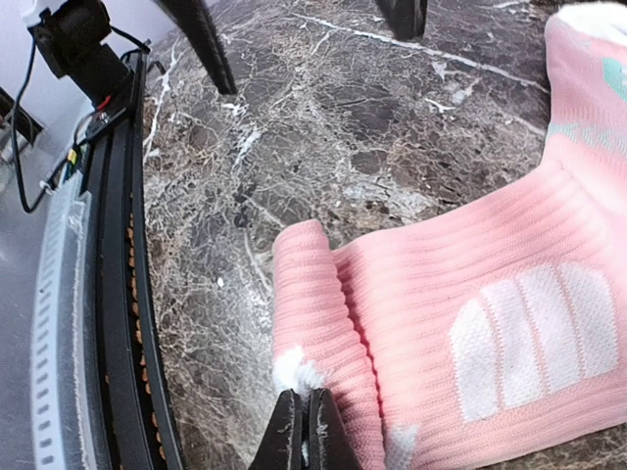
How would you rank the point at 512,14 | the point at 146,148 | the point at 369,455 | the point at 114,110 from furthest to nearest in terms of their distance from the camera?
1. the point at 114,110
2. the point at 146,148
3. the point at 512,14
4. the point at 369,455

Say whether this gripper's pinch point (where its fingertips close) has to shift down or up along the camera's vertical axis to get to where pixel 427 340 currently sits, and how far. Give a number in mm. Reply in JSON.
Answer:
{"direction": "up", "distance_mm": 21}

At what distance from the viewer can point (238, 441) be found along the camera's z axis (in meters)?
0.108

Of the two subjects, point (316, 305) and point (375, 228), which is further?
point (375, 228)

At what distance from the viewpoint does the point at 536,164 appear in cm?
11.9

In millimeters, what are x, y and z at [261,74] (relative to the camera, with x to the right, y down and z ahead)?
(-34, -124, 238)

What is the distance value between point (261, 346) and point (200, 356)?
0.030 meters

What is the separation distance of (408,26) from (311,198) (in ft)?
0.289

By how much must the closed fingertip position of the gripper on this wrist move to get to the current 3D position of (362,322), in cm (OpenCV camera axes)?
(1.8, -2.4, 1.0)

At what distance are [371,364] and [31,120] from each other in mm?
725

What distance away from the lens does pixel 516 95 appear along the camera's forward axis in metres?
0.141

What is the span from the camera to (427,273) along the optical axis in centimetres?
10.4

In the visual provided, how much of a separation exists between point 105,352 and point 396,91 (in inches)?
8.54

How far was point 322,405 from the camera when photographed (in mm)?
81

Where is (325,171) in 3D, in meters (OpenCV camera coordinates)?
(0.010, -0.031, 0.160)

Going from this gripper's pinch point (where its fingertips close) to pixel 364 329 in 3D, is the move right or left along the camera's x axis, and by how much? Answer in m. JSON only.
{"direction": "right", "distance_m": 0.019}

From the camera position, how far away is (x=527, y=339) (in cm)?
8.2

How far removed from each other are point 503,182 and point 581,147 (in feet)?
0.127

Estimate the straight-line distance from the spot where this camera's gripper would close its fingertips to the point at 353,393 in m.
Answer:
0.016

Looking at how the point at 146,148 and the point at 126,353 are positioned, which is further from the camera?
the point at 146,148

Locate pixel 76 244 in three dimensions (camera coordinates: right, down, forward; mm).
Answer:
(-170, 7, 211)

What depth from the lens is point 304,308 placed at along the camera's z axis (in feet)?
0.326

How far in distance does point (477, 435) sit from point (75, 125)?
533mm

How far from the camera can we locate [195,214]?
0.588 ft

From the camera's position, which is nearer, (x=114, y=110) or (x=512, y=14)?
(x=512, y=14)

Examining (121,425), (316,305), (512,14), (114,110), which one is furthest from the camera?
(114,110)

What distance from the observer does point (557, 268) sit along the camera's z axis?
0.087 metres
